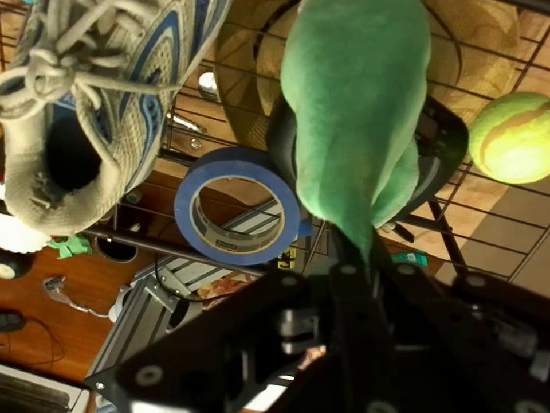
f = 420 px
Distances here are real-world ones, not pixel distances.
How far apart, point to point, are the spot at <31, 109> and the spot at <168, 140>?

That's roughly 18 in.

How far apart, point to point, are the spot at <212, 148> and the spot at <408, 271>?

That's roughly 24 in.

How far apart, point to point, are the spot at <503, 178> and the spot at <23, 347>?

That's roughly 45 in.

